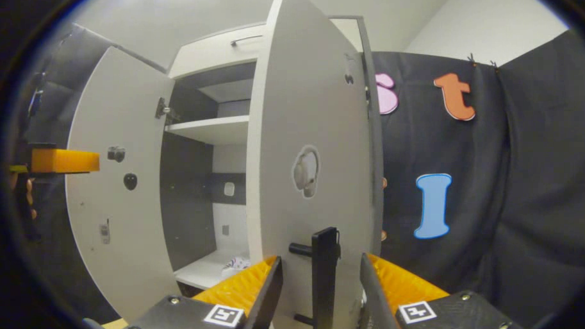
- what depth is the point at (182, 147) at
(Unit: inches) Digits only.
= 21.4
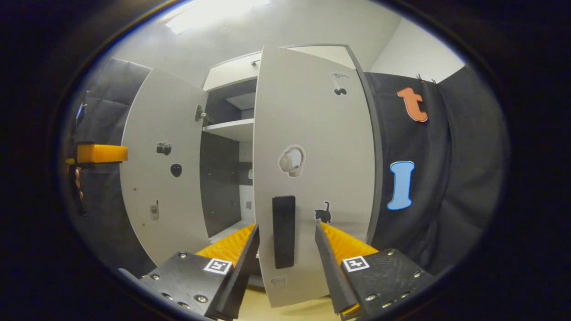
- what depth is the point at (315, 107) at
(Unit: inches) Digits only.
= 8.5
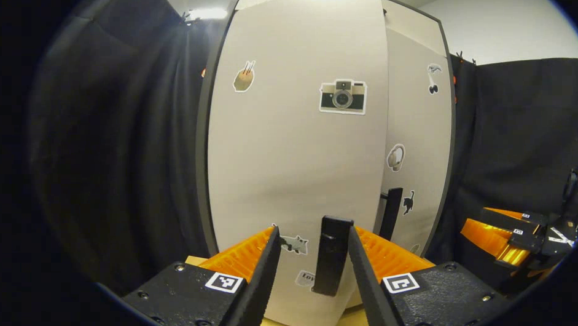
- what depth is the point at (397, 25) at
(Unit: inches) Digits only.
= 11.0
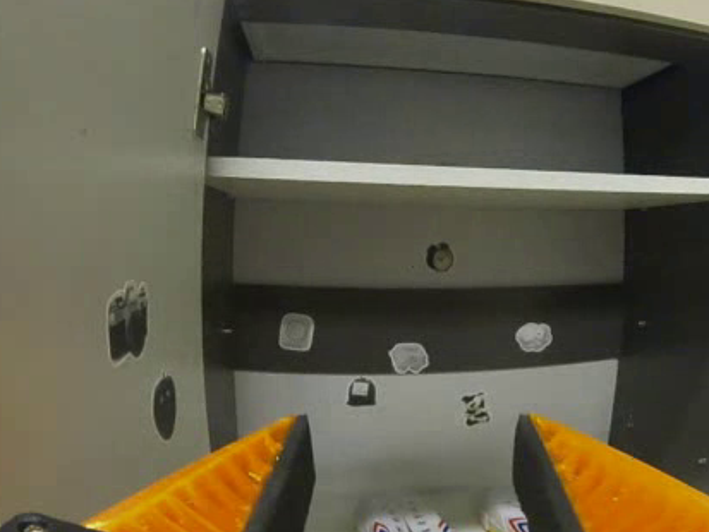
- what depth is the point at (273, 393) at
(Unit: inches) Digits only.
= 24.6
